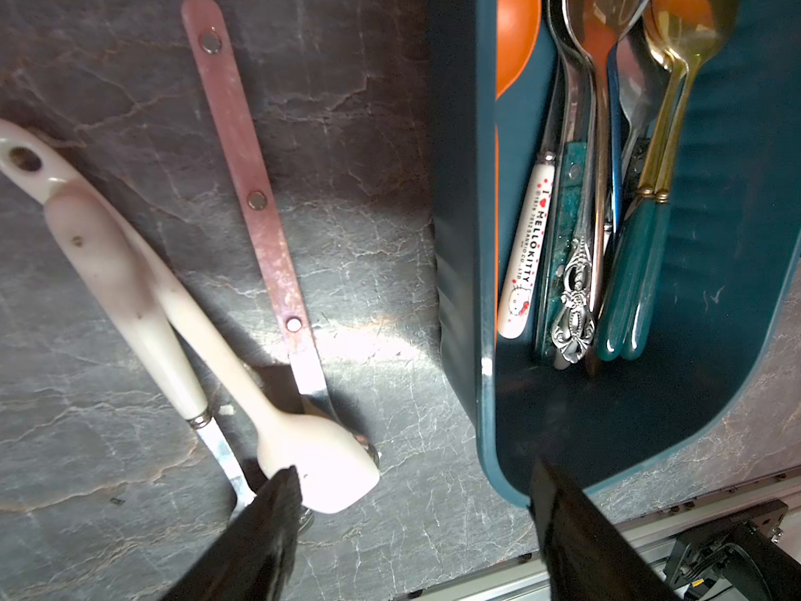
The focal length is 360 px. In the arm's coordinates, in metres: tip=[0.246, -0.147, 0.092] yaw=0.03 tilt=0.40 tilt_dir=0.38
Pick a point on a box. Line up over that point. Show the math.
Box: pixel (737, 243)
Going straight down, the gripper lands at: (354, 342)
Offset right in the image ≈ 0.183 m
Offset up in the image ≈ 0.038 m
Image right, in the arm's axes = (cos(yaw), sin(yaw)) = (cos(0.03), sin(0.03)) = (1.000, 0.030)
Image up, in the arm's axes = (-sin(yaw), cos(yaw)) = (-0.030, 1.000)
Move = offset right × image right + offset up × image up = 0.183 × (1.000, 0.030) + 0.038 × (-0.030, 1.000) = (0.182, 0.043) m
Goal = tip + move = (0.246, -0.147) + (0.182, 0.043) = (0.428, -0.104) m
Length of the move = √(0.182² + 0.043²) = 0.187 m
Lined up to begin with (within 0.02 m)? 0.187 ≥ 0.02, so no
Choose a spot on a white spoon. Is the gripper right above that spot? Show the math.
White spoon: pixel (207, 341)
Going straight down, the gripper lands at: (354, 342)
Offset right in the image ≈ -0.058 m
Offset up in the image ≈ 0.017 m
Image right, in the arm's axes = (cos(yaw), sin(yaw)) = (cos(0.03), sin(0.03)) = (1.000, 0.030)
Image up, in the arm's axes = (-sin(yaw), cos(yaw)) = (-0.030, 1.000)
Move = offset right × image right + offset up × image up = -0.058 × (1.000, 0.030) + 0.017 × (-0.030, 1.000) = (-0.059, 0.015) m
Goal = tip + move = (0.246, -0.147) + (-0.059, 0.015) = (0.187, -0.132) m
Length of the move = √((-0.059)² + 0.015²) = 0.061 m
Lined up (within 0.02 m)? 0.061 ≥ 0.02, so no
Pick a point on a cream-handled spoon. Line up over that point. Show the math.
Cream-handled spoon: pixel (125, 287)
Going straight down, the gripper lands at: (354, 342)
Offset right in the image ≈ -0.076 m
Offset up in the image ≈ 0.041 m
Image right, in the arm's axes = (cos(yaw), sin(yaw)) = (cos(0.03), sin(0.03)) = (1.000, 0.030)
Image up, in the arm's axes = (-sin(yaw), cos(yaw)) = (-0.030, 1.000)
Move = offset right × image right + offset up × image up = -0.076 × (1.000, 0.030) + 0.041 × (-0.030, 1.000) = (-0.077, 0.039) m
Goal = tip + move = (0.246, -0.147) + (-0.077, 0.039) = (0.169, -0.108) m
Length of the move = √((-0.077)² + 0.039²) = 0.086 m
Lined up to begin with (within 0.02 m)? 0.086 ≥ 0.02, so no
